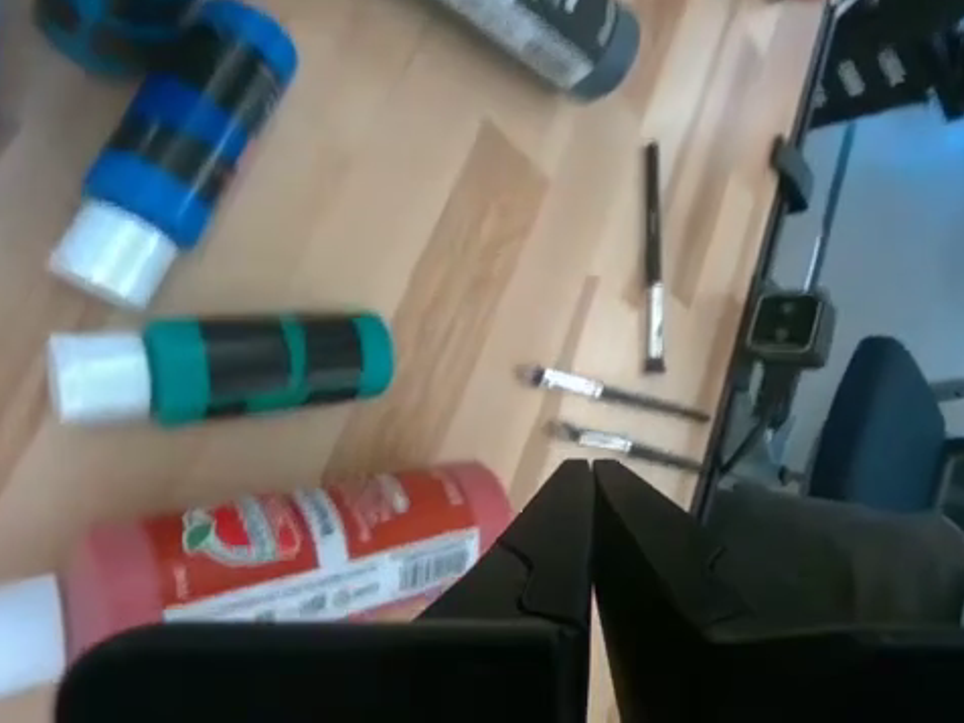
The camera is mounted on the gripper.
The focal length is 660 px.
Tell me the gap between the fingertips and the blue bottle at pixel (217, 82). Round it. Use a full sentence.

Measured at the fingertips, my distance to the blue bottle at pixel (217, 82) is 7 in.

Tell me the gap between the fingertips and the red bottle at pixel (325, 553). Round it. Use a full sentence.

Measured at the fingertips, my distance to the red bottle at pixel (325, 553) is 5 in.

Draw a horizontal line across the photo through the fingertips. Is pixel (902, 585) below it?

Yes.

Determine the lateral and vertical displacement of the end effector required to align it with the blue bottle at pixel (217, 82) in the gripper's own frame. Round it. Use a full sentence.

To line the gripper up with the blue bottle at pixel (217, 82) in its own frame, it should move 4 in left and 3 in up.

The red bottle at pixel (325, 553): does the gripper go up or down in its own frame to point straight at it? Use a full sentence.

For pointing at the red bottle at pixel (325, 553), the required vertical shift in the end effector's frame is down.

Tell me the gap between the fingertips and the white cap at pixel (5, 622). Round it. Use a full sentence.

Measured at the fingertips, my distance to the white cap at pixel (5, 622) is 6 in.

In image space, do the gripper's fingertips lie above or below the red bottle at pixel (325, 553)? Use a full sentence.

In the camera image, the gripper's fingertips are above the red bottle at pixel (325, 553).

